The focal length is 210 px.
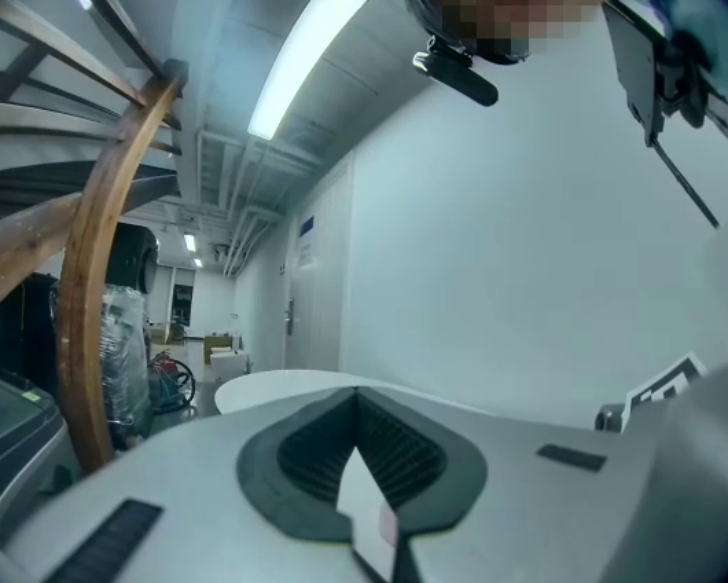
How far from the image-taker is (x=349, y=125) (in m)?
1.183

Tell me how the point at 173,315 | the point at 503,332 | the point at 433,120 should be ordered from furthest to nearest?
1. the point at 173,315
2. the point at 433,120
3. the point at 503,332

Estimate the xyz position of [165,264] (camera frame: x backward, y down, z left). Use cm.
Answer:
(-260.3, -44.5, 326.2)

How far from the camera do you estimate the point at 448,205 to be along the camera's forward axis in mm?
647

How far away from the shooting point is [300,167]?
55.07 inches

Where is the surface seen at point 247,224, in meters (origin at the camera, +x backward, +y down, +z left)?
(-2.101, -0.760, 1.310)

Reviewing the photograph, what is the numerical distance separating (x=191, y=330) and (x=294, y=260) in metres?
2.642

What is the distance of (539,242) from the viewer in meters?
0.439

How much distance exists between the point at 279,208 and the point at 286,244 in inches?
21.28

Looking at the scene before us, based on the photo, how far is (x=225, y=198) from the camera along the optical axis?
1675 mm

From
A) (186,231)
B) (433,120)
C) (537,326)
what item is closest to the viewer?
(537,326)

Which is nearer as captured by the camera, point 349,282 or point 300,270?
point 349,282

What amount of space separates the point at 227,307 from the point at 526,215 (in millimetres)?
3751

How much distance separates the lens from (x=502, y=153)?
1.662ft

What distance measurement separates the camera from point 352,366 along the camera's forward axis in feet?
3.059

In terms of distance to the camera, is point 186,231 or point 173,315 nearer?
point 186,231

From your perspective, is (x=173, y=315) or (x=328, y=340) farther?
(x=173, y=315)

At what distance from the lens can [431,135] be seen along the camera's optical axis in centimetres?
70.2

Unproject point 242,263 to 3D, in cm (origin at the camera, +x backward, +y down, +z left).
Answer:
(-307.3, -46.3, 198.1)

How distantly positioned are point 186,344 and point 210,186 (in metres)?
3.038

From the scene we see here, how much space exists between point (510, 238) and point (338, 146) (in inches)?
50.45

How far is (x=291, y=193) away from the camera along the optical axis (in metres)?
1.851

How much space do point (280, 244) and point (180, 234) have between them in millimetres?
1719
